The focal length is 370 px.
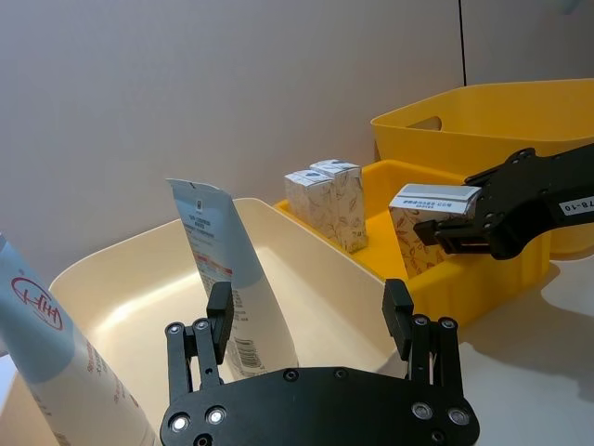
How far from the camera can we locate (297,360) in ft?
0.92

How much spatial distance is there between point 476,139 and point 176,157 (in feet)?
1.08

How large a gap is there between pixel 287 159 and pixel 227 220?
30.4 centimetres

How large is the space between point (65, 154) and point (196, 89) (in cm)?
16.1

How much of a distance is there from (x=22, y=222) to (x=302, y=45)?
385 millimetres

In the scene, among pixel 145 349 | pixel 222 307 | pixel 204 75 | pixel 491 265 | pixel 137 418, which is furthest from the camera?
pixel 204 75

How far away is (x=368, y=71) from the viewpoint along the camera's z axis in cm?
50.2

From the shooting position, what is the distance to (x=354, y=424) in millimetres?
107

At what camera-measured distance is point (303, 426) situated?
0.352 feet

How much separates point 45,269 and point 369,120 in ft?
1.50

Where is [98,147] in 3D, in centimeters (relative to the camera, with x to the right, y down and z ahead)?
(-22.0, -8.6, 40.5)

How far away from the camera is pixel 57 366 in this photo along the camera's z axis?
0.19m

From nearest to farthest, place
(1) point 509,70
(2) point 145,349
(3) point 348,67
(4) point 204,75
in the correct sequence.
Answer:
(2) point 145,349 < (4) point 204,75 < (3) point 348,67 < (1) point 509,70

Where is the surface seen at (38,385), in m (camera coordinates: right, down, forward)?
(-0.133, 0.083, 0.186)

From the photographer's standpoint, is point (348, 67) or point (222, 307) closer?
point (222, 307)

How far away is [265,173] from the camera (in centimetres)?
49.0

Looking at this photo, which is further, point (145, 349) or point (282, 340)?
point (145, 349)

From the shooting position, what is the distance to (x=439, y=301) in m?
0.26

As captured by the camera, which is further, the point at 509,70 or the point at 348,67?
the point at 509,70

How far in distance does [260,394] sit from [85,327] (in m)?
0.37

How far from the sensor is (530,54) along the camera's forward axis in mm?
602

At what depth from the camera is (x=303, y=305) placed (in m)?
0.36

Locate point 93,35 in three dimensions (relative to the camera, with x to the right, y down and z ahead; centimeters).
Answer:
(-20.8, -19.4, 37.1)
